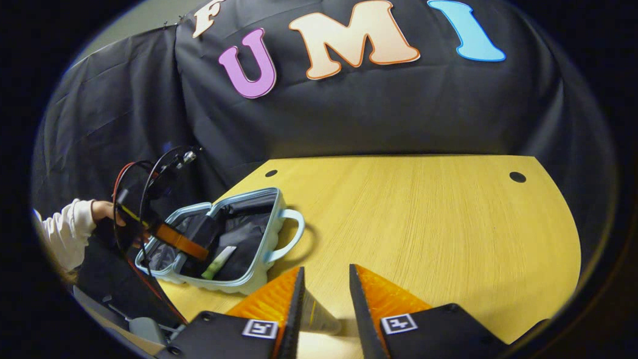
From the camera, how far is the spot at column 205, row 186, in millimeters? 1067 millimeters
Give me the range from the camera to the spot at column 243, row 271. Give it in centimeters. 35.7 centimeters
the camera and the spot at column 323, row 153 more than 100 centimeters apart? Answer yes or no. no
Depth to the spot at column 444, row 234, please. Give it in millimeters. 325 millimeters
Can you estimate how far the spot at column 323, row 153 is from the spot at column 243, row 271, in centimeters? 57.1 centimeters
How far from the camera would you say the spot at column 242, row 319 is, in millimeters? 65 millimeters
